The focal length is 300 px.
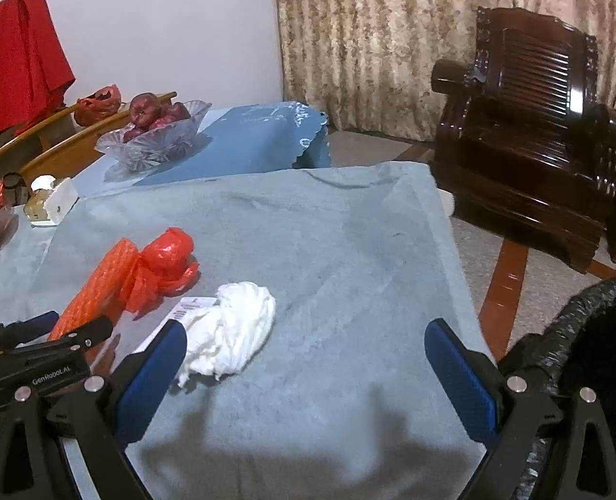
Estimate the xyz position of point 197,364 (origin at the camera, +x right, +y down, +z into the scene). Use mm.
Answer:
(-66, 70, 160)

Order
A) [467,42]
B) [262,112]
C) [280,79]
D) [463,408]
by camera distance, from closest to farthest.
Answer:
[463,408]
[262,112]
[467,42]
[280,79]

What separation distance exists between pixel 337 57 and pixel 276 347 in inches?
84.76

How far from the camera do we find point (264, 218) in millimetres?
306

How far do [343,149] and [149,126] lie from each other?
56.86 inches

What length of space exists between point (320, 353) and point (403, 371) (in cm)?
5.6

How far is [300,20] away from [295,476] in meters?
2.453

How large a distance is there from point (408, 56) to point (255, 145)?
1590mm

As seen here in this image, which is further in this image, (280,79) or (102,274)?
(280,79)

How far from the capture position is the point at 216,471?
129mm

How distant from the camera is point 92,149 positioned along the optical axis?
952 millimetres

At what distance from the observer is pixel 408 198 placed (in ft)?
0.879

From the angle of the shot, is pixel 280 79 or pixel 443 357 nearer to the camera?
pixel 443 357

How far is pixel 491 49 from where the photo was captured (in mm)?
1020

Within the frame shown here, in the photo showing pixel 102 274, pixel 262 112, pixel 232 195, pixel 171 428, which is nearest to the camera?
pixel 171 428

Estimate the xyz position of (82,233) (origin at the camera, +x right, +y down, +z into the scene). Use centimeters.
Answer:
(-33.9, -2.3, 34.8)

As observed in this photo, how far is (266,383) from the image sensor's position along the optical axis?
0.574ft

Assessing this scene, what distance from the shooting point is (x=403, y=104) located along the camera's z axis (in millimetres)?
1735

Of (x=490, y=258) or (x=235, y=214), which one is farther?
(x=490, y=258)

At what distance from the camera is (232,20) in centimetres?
155.1

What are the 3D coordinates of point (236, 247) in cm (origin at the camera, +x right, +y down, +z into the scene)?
(-7.0, -0.3, 28.1)

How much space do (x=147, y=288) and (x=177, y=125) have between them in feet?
1.220

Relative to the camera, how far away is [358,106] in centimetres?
193.2
